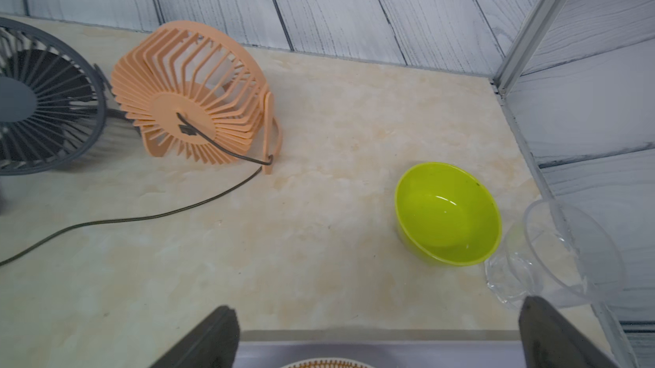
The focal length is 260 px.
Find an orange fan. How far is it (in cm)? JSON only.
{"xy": [189, 73], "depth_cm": 26.9}
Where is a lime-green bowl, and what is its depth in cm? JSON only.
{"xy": [446, 207], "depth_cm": 31.6}
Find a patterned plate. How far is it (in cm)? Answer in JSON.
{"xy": [338, 365], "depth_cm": 20.6}
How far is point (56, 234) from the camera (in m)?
0.251
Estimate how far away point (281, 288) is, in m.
0.251
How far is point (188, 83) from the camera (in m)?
0.258
